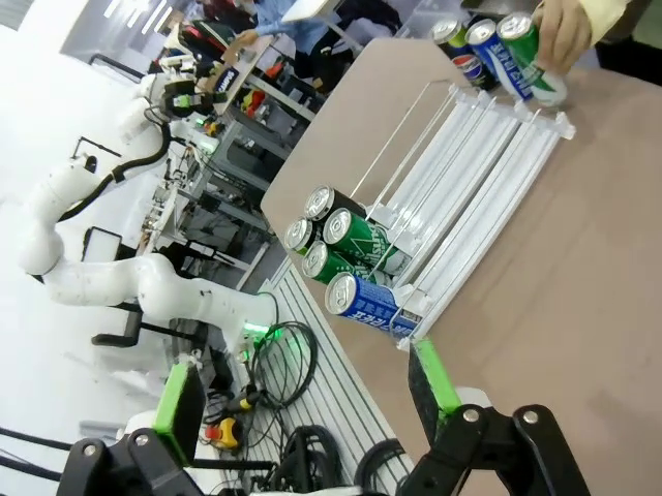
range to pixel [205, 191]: 2.6 m
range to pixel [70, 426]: 2.2 m
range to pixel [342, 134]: 0.9 m
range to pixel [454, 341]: 0.5 m
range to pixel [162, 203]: 2.6 m
